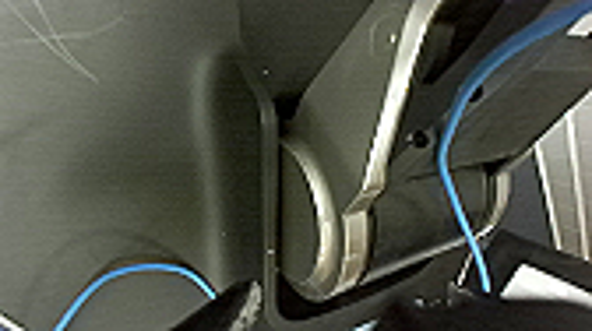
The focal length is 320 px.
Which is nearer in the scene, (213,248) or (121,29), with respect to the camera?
(121,29)

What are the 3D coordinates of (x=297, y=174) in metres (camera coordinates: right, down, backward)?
(0.004, 0.000, -0.197)

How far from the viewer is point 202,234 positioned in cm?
23.2

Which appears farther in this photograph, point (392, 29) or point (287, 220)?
point (287, 220)

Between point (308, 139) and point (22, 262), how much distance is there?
0.596ft

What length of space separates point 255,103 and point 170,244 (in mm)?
115

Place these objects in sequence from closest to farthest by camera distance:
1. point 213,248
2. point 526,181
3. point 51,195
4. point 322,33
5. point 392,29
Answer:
point 392,29
point 51,195
point 213,248
point 322,33
point 526,181

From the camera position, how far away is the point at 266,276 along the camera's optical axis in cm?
22.8

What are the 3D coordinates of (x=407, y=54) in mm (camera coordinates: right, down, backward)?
(53, -56, -146)

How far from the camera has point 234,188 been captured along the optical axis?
224mm

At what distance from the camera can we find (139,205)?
209mm

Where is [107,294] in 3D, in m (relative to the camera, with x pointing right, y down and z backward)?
(-0.119, 0.077, -0.203)

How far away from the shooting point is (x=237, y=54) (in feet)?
0.73

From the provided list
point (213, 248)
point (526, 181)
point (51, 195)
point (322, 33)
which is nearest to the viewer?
point (51, 195)

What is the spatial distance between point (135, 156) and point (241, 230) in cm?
8.7

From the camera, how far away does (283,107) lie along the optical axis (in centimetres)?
28.1

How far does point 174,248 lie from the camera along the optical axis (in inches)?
8.81

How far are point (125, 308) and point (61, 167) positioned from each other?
0.10 m

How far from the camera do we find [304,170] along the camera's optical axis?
19.1 cm

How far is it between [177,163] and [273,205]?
72mm

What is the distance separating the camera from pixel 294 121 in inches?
8.20

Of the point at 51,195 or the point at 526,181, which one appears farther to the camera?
the point at 526,181
